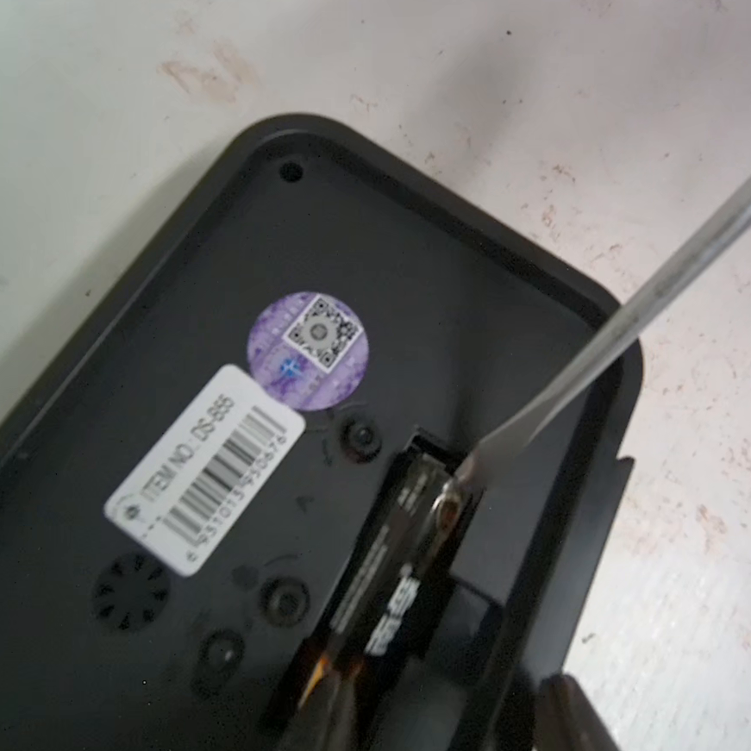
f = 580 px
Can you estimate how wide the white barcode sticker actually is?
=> roughly 1.9 cm
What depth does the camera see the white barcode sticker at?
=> Its depth is about 10.4 cm.
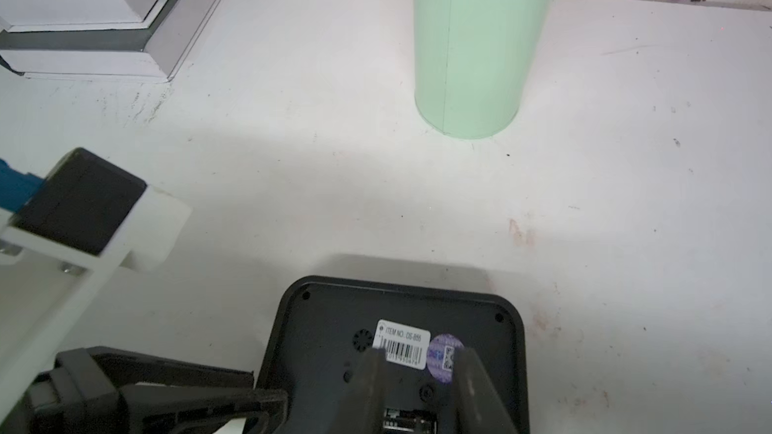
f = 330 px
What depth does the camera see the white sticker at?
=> Its depth is about 19.4 cm.
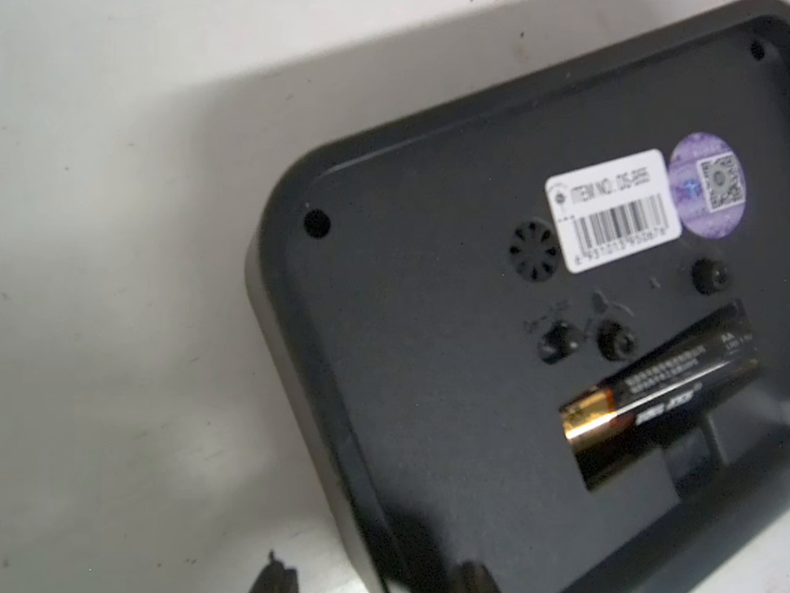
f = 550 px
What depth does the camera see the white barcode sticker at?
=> Its depth is about 11.9 cm.
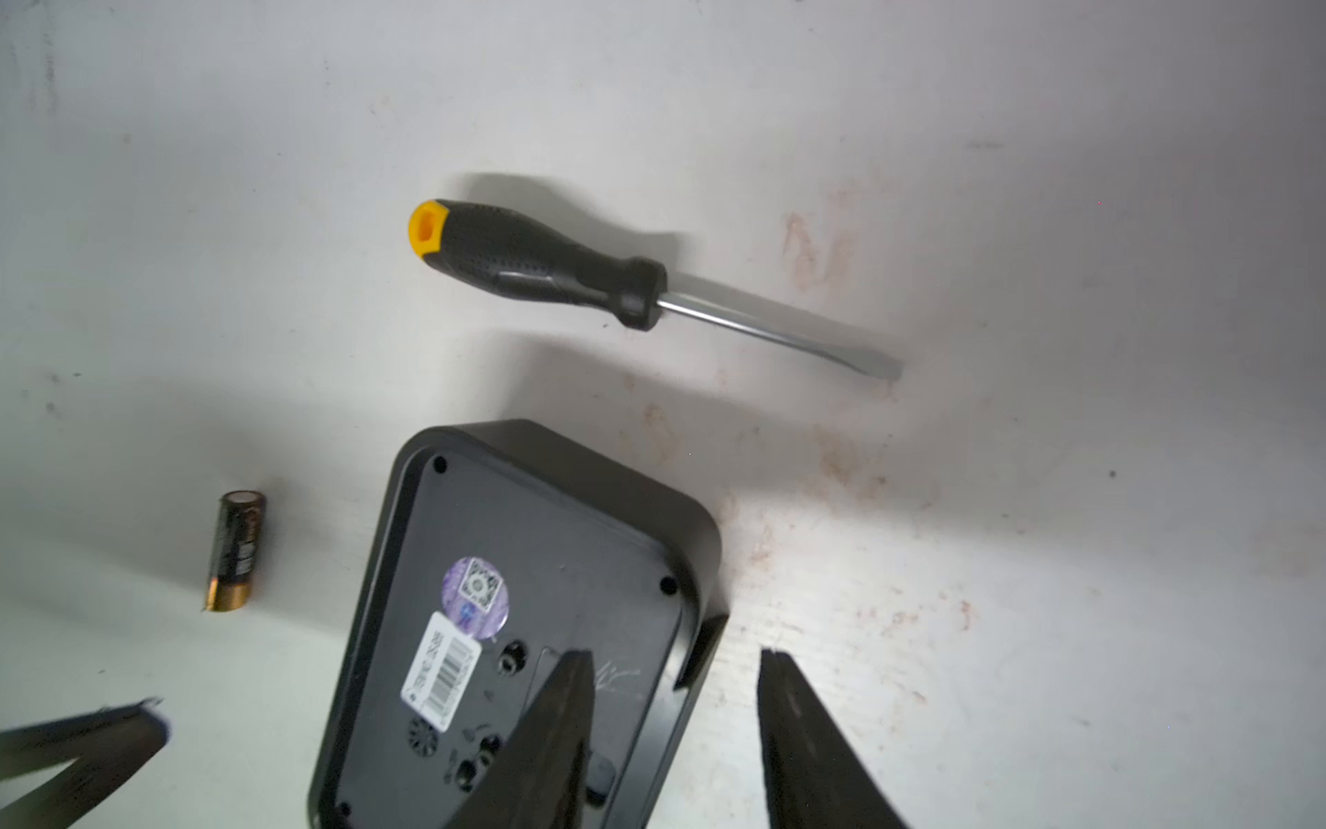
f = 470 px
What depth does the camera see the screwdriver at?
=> Its depth is about 14.3 cm.
